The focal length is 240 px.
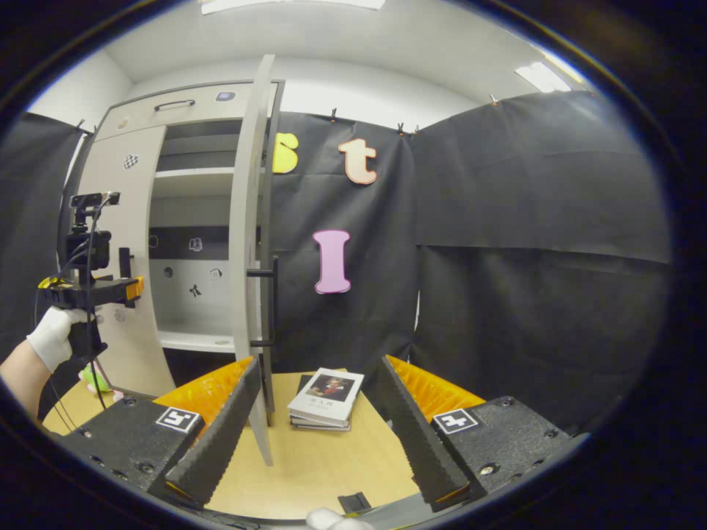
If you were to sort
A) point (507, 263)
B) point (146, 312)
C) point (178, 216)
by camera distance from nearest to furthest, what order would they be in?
point (146, 312) → point (178, 216) → point (507, 263)

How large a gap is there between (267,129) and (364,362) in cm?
123.9

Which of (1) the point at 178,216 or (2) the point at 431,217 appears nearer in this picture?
(1) the point at 178,216

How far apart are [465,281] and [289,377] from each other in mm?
900

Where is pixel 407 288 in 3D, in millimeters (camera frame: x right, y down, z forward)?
(284, 135, 1202)

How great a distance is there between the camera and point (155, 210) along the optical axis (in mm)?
585

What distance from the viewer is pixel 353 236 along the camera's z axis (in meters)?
1.08

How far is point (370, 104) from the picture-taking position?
1.13 meters

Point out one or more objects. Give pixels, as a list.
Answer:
- wooden table (317, 464)

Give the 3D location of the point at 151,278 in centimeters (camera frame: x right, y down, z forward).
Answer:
(-70.1, 5.1, 60.1)

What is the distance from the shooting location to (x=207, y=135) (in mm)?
455

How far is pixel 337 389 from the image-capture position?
67.2 cm

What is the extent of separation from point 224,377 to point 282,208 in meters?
0.99

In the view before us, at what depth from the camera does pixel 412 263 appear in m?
1.20

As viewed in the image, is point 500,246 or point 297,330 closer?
point 500,246

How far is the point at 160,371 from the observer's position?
1.244ft

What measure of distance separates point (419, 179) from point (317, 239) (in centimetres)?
66.8

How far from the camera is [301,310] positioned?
1.04 meters
